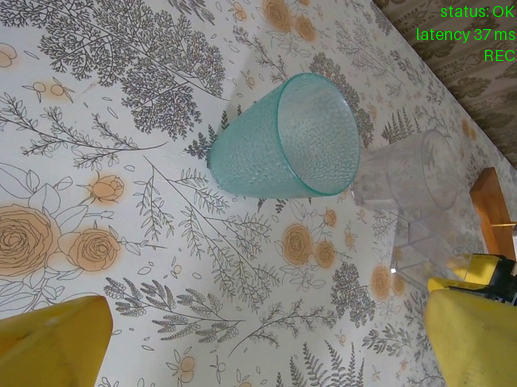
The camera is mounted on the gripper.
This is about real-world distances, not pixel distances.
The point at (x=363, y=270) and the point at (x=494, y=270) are 199 mm apart.
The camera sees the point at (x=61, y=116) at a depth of 193 mm.
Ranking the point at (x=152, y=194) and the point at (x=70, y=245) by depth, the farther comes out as the point at (x=152, y=194).
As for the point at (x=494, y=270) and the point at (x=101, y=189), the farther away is the point at (x=494, y=270).
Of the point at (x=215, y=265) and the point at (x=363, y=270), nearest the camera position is the point at (x=215, y=265).
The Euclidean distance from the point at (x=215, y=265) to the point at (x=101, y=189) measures 100 mm.
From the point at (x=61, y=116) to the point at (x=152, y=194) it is 73 mm.
